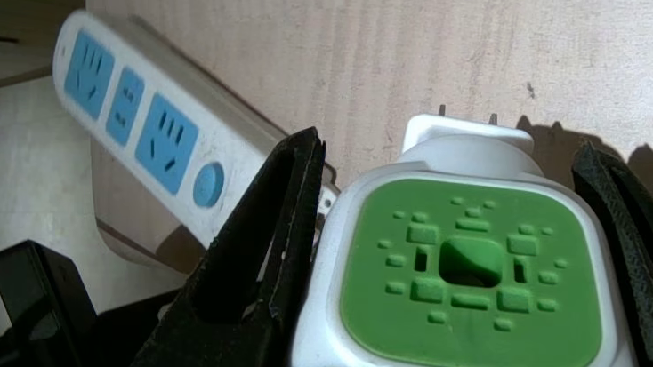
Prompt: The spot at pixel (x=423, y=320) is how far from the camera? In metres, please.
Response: 0.073 metres.

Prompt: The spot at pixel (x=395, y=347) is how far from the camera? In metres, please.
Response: 0.070 metres.

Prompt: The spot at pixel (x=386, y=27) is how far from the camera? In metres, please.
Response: 0.218 metres.

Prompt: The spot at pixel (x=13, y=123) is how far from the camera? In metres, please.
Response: 3.183 metres.

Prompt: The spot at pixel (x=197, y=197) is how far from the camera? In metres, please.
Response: 0.257 metres.

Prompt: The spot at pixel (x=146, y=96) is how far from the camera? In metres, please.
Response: 0.281 metres.

